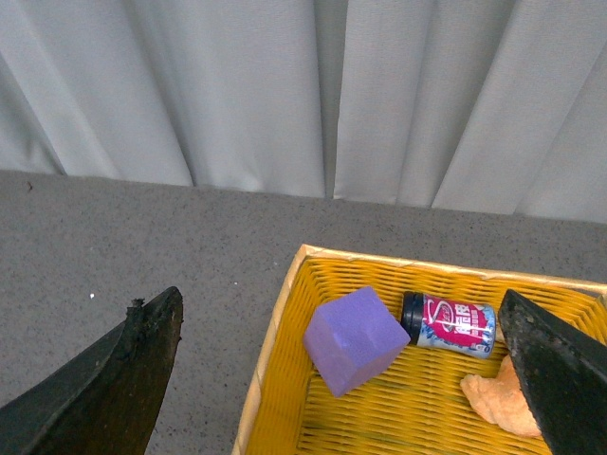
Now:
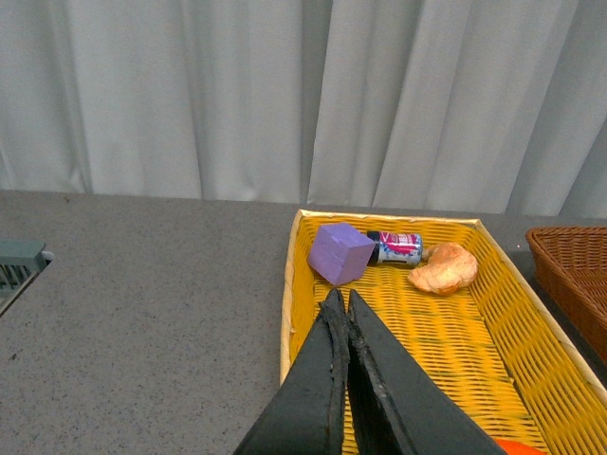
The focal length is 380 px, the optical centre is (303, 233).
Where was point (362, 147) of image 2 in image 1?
[421, 125]
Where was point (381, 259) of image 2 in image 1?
[422, 345]
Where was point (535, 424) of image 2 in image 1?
out of view
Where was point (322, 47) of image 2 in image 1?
out of view
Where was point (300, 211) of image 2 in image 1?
[304, 247]
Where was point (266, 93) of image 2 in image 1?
[255, 44]
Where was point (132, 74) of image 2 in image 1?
[48, 18]
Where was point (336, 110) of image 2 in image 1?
[374, 73]
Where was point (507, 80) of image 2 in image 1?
out of view
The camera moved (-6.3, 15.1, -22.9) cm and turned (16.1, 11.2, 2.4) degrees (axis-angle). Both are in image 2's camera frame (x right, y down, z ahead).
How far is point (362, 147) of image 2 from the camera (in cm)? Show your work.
Same point in image 1: (421, 125)
Lens distortion: small
Without the rotation = (421, 125) rotated by (-16.1, -11.2, -2.4) degrees = (338, 234)
Shift in y = 234 - 147 = 87 px
Pixels from centre = 234 - 233 = 1 px
Depth = (focal length * move down - pixels from centre * move ahead) / shift = (380 * 15.1 - 1 * (-22.9)) / 87 = (5738 - (-22.9)) / 87 = 5760.9 / 87 = 66.2 cm
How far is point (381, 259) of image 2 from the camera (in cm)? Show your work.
Same point in image 1: (422, 345)
Lens distortion: small
Without the rotation = (422, 345) rotated by (-16.1, -11.2, -2.4) degrees = (361, 463)
Shift in y = 463 - 259 = 204 px
Pixels from centre = 463 - 233 = 230 px
Depth = (focal length * move down - pixels from centre * move ahead) / shift = (380 * 15.1 - 230 * (-22.9)) / 204 = (5738 - (-5267)) / 204 = 11005 / 204 = 53.9 cm
